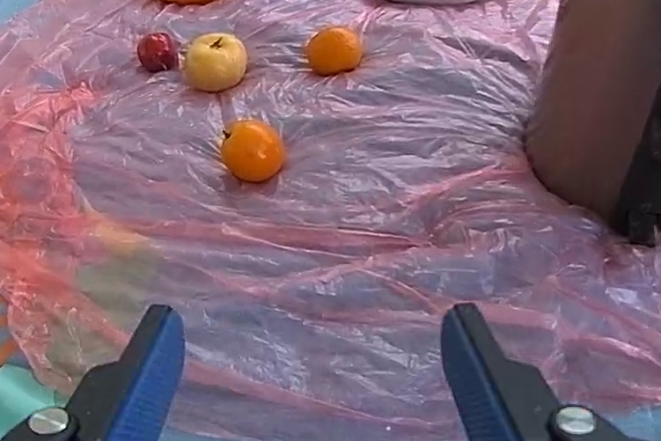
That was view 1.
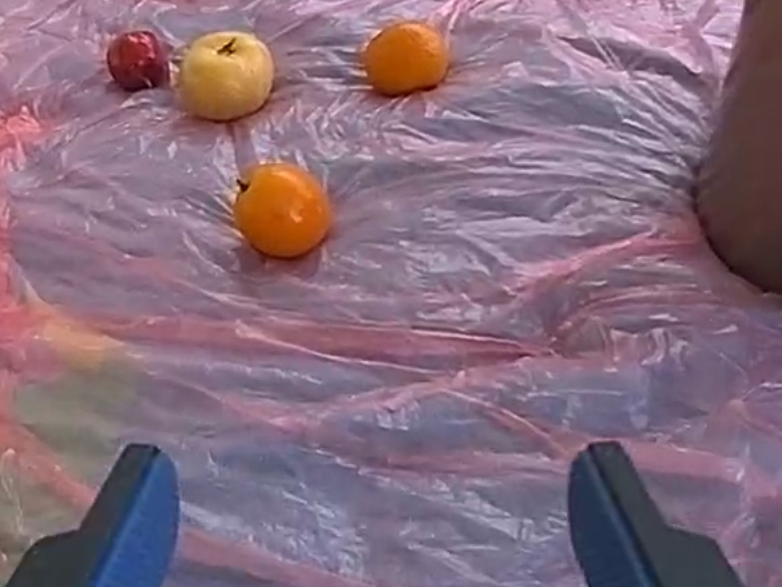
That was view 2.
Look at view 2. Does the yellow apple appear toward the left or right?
Left.
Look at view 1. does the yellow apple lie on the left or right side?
Left.
